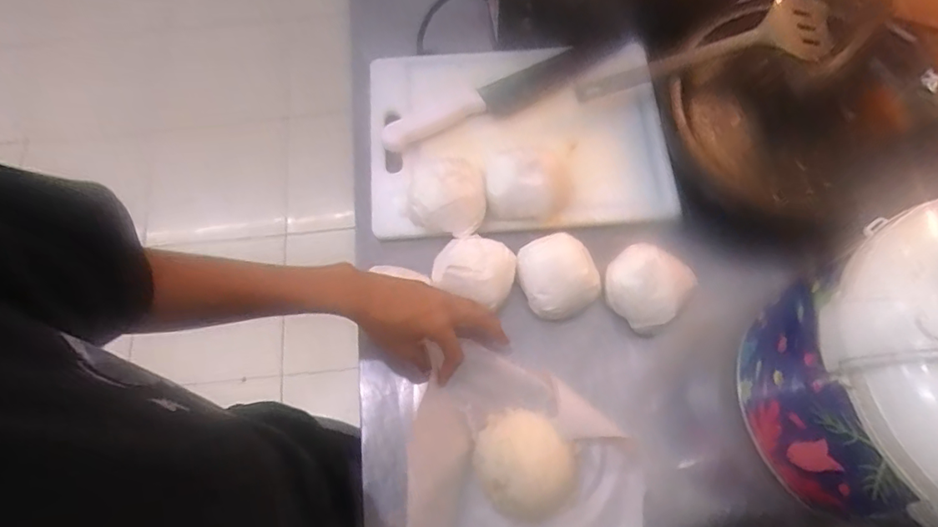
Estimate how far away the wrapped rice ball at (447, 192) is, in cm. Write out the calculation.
Endpoints: (455, 157), (455, 237)
True span ~ 8.9 cm
Span in pixels = 237 - 157 = 80 px
Focal length ~ 540 px
Depth = focal length * true span / span in pixels = 540 * 8.9 / 80 = 60.1 cm
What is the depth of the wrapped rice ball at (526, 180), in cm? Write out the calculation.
Endpoints: (485, 184), (568, 184)
True span ~ 9.4 cm
Span in pixels = 568 - 485 = 83 px
Depth = focal length * true span / span in pixels = 540 * 9.4 / 83 = 61.2 cm
